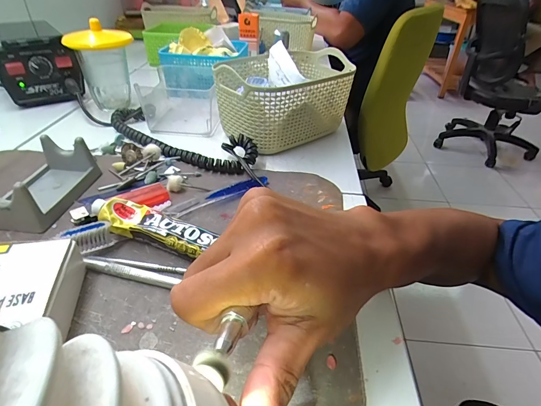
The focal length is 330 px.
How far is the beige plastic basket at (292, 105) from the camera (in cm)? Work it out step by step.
Edge pixels: (212, 71), (355, 71)
Real size ≈ 18.3 cm
Size in pixels = 355 - 212 = 143 px
Depth = focal length · real size / size in pixels = 330 · 18.3 / 143 = 42.2 cm
